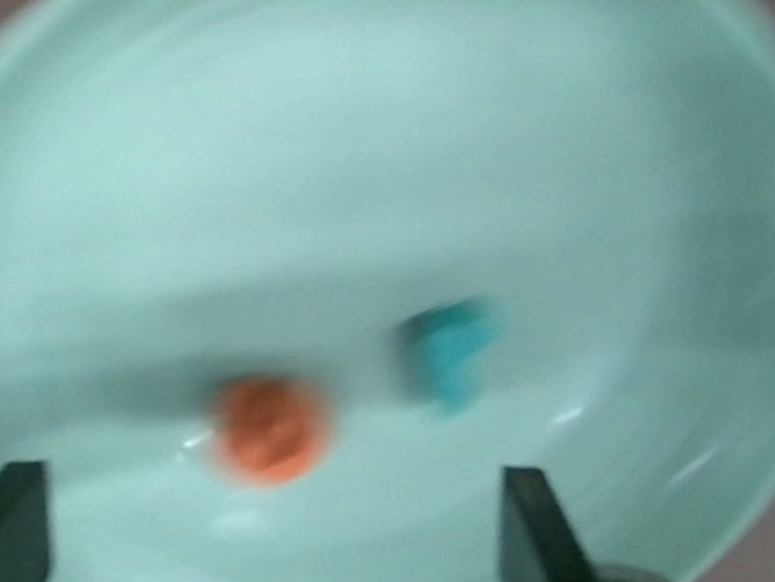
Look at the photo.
> Euclidean distance, fingertips → the green plate at (289, 69)?
8.2 centimetres
